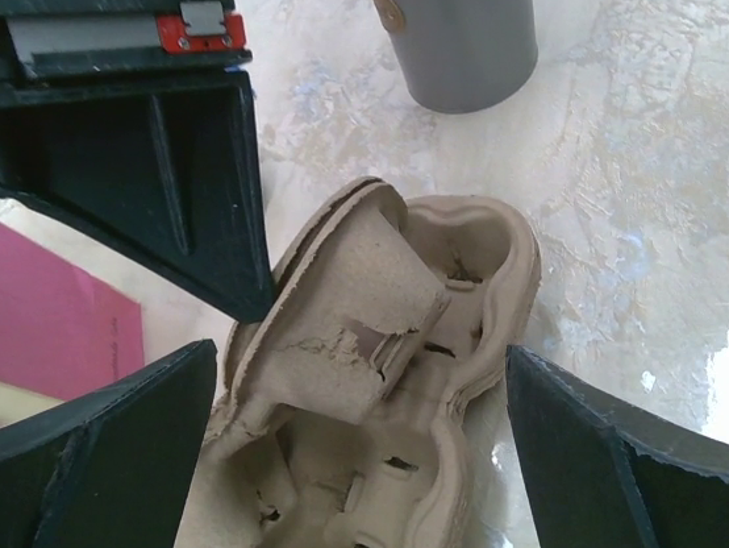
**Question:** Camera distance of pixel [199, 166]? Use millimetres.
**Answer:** 149 millimetres

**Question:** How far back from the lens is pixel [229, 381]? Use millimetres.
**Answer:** 186 millimetres

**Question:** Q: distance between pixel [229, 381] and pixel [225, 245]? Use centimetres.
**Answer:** 5 centimetres

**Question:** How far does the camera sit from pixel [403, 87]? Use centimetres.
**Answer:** 42 centimetres

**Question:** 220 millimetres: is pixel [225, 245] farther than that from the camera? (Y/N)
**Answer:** N

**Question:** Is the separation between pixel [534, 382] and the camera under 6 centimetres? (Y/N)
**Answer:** N

